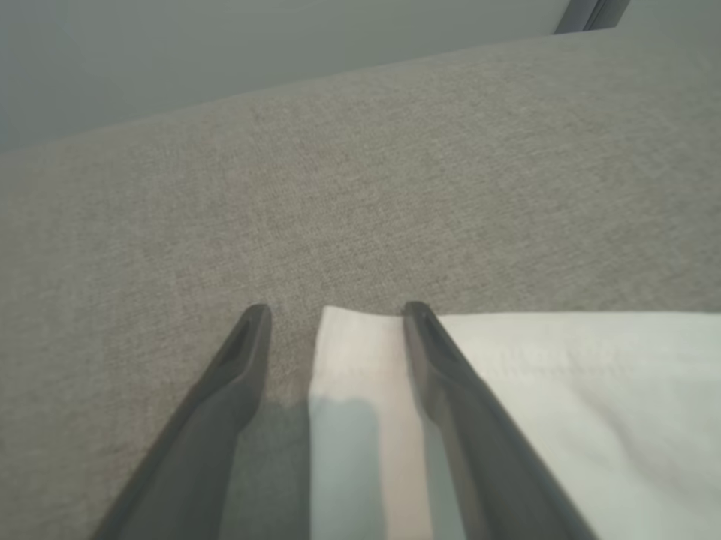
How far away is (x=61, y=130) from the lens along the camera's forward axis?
39.8cm

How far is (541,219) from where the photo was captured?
0.128 m

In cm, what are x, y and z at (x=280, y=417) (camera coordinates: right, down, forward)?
(-1.9, 3.6, 8.7)

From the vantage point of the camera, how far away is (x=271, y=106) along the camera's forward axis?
0.150 metres

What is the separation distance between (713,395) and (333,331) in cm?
10.0

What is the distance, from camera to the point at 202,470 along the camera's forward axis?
60mm

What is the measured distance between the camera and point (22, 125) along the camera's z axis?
0.378 metres

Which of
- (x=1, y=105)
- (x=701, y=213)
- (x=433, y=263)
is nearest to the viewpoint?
(x=433, y=263)

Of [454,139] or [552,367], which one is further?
[454,139]

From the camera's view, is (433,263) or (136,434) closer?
(136,434)

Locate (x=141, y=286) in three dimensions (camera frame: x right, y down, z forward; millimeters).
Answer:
(-61, 5, 101)

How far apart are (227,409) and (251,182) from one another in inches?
3.13

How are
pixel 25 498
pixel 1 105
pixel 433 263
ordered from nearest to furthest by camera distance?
1. pixel 25 498
2. pixel 433 263
3. pixel 1 105

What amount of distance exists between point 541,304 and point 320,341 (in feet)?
0.218

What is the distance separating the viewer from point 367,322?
0.331 feet

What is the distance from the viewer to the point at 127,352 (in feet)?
0.298

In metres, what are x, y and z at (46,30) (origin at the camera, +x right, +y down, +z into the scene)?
(-0.289, -0.222, 0.320)

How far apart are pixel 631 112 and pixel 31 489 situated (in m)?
0.248

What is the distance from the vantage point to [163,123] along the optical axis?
0.140 meters

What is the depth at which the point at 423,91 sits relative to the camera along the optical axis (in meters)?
0.164

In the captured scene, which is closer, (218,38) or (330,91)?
(330,91)

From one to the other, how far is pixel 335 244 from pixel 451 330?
0.043 metres

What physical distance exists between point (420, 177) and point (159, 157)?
9.3cm
